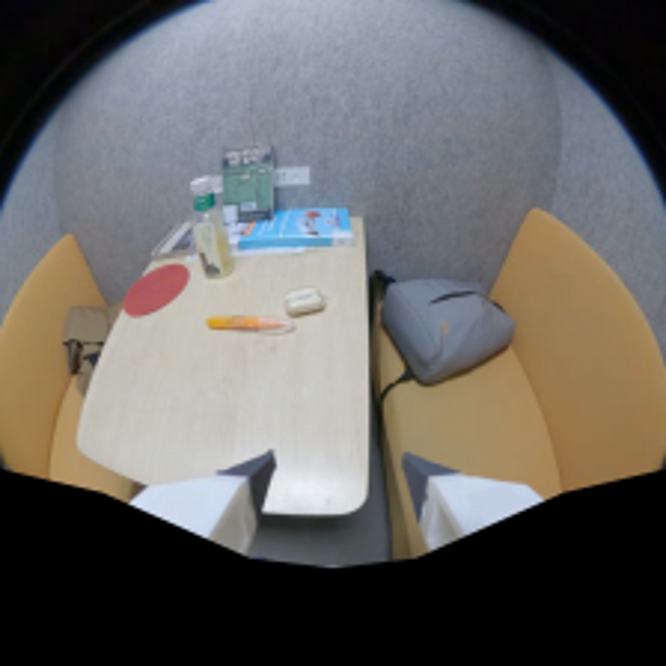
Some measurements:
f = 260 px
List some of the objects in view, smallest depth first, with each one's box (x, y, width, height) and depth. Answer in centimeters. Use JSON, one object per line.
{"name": "orange marker", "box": [205, 315, 89, 18], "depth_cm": 36.8}
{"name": "clear plastic bottle", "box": [190, 175, 45, 104], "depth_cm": 40.4}
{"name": "red round mat", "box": [122, 265, 68, 53], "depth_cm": 44.7}
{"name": "green box", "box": [223, 146, 51, 77], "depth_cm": 53.1}
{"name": "blue book", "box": [238, 208, 116, 42], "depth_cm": 56.9}
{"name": "gray backpack", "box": [375, 271, 139, 127], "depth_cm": 57.7}

